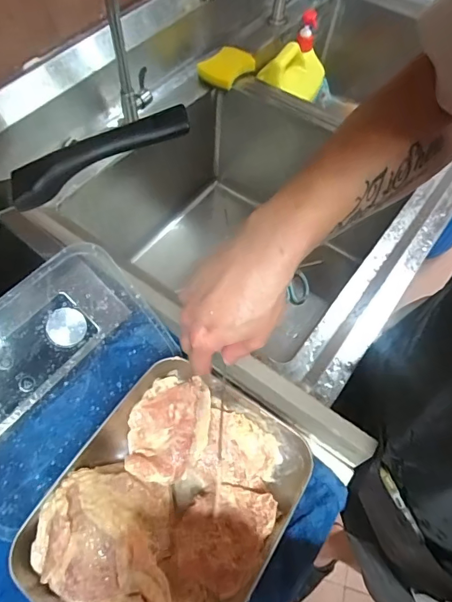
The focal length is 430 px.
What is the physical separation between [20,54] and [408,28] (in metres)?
1.306

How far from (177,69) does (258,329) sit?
2.373 feet

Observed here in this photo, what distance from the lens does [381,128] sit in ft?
1.103

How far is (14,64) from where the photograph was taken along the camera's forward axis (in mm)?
726

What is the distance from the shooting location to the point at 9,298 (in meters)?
0.388

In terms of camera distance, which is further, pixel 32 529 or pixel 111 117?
pixel 111 117

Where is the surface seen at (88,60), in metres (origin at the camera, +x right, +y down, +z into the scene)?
(-0.228, -0.401, 0.703)

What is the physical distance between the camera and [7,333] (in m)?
0.397

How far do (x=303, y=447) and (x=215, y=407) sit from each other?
0.337 feet

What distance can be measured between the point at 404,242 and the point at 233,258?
1.387ft

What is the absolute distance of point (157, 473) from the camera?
0.420 meters

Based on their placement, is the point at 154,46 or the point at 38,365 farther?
the point at 154,46

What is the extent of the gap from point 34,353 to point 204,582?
0.269 m

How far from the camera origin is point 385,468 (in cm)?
41.3

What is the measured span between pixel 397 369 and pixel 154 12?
746mm

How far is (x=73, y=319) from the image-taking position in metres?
0.425

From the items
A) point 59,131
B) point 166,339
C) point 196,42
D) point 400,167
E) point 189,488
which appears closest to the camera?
point 400,167

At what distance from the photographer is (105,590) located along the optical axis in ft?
1.198

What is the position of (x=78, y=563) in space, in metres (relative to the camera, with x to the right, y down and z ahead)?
(-0.132, 0.235, 0.373)

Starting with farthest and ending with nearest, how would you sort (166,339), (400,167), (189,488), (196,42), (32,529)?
(196,42)
(166,339)
(189,488)
(32,529)
(400,167)

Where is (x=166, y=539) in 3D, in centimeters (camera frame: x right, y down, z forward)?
(-5.6, 22.5, 39.9)

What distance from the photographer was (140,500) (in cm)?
40.4

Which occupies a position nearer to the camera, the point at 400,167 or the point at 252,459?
the point at 400,167
